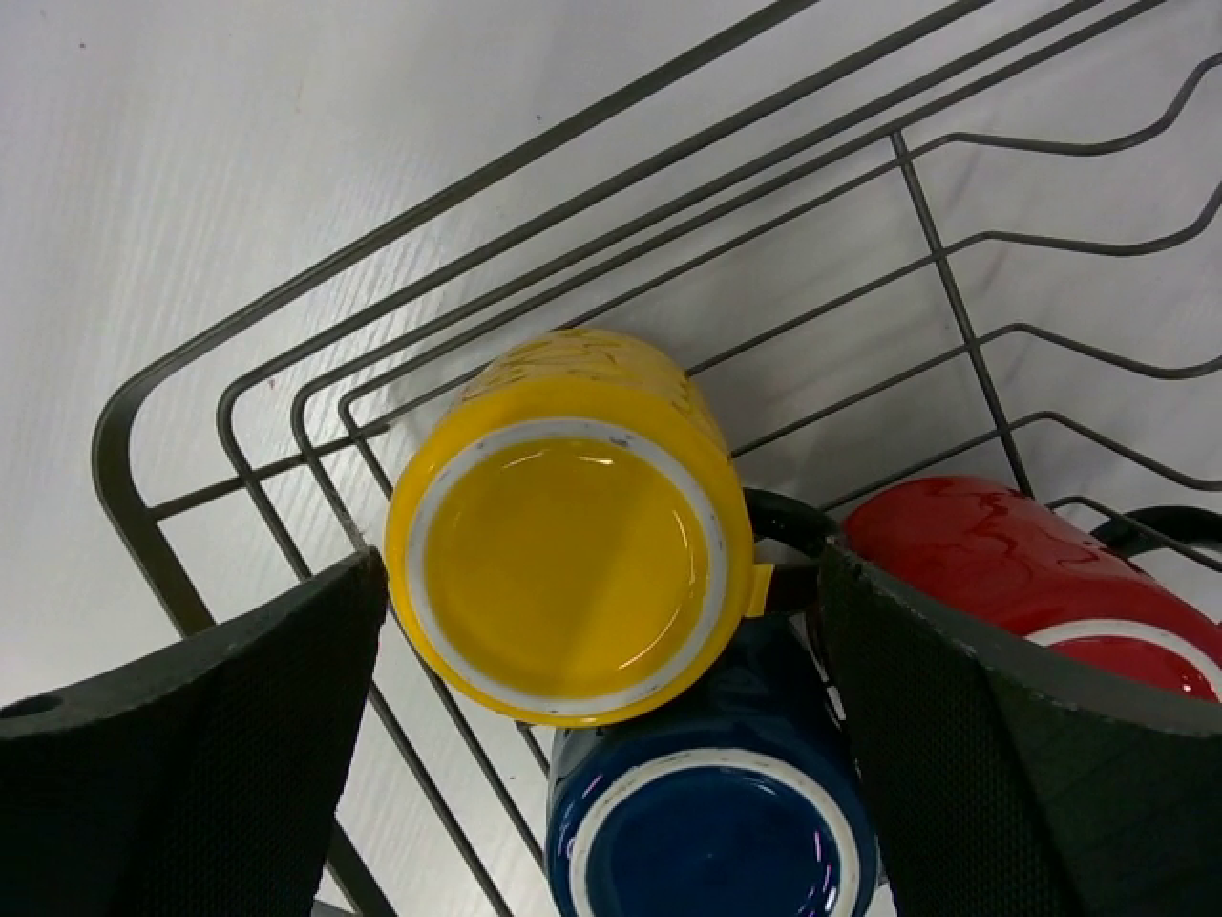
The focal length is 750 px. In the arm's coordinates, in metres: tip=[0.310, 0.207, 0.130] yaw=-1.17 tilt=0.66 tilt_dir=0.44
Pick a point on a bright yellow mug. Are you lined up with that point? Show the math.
Bright yellow mug: pixel (569, 545)
Going straight down, the gripper lands at: (599, 548)
Gap right in the picture ≈ -0.007 m
Gap up in the picture ≈ 0.001 m
Picture right, in the arm's axes = (cos(yaw), sin(yaw)) = (cos(-1.17), sin(-1.17)) = (0.390, -0.921)
Picture up, in the arm's axes = (-sin(yaw), cos(yaw)) = (0.921, 0.390)
Move = gap right × picture right + gap up × picture up = -0.007 × (0.390, -0.921) + 0.001 × (0.921, 0.390) = (-0.002, 0.007) m
New position = tip + move = (0.310, 0.207) + (-0.002, 0.007) = (0.308, 0.214) m
Length of the move = √((-0.002)² + 0.007²) = 0.007 m
Lined up (within 0.02 m)? 0.007 < 0.02, so yes
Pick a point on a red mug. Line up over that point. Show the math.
Red mug: pixel (974, 543)
Going straight down, the gripper lands at: (599, 548)
Gap right in the picture ≈ 0.095 m
Gap up in the picture ≈ -0.010 m
Picture right, in the arm's axes = (cos(yaw), sin(yaw)) = (cos(-1.17), sin(-1.17)) = (0.390, -0.921)
Picture up, in the arm's axes = (-sin(yaw), cos(yaw)) = (0.921, 0.390)
Move = gap right × picture right + gap up × picture up = 0.095 × (0.390, -0.921) + (-0.010) × (0.921, 0.390) = (0.028, -0.091) m
New position = tip + move = (0.310, 0.207) + (0.028, -0.091) = (0.338, 0.116) m
Length of the move = √(0.028² + (-0.091)²) = 0.095 m
Lined up before the move (within 0.02 m)? 0.095 ≥ 0.02, so no
